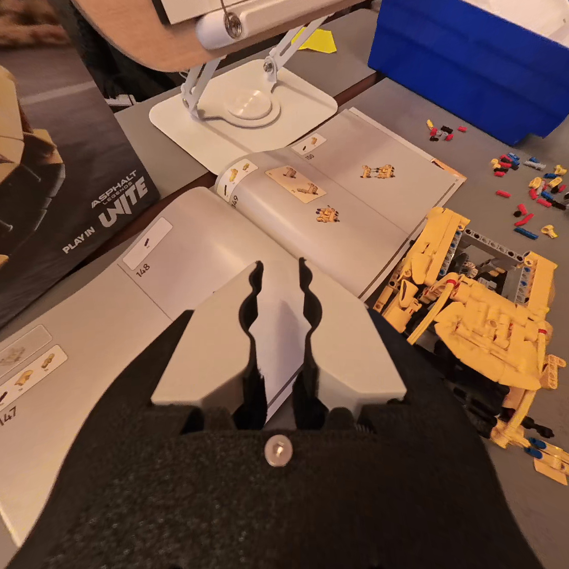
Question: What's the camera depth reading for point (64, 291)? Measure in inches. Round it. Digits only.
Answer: 8

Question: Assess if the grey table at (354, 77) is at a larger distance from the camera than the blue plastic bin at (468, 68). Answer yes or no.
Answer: Yes

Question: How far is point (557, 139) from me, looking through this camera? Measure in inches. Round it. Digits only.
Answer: 14

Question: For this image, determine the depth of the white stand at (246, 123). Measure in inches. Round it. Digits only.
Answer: 12

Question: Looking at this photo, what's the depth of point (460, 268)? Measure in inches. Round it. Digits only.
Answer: 9

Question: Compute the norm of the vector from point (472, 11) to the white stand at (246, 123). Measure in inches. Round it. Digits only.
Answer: 12

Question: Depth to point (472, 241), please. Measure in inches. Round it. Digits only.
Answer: 9

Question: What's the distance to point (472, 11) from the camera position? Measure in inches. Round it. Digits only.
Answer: 11

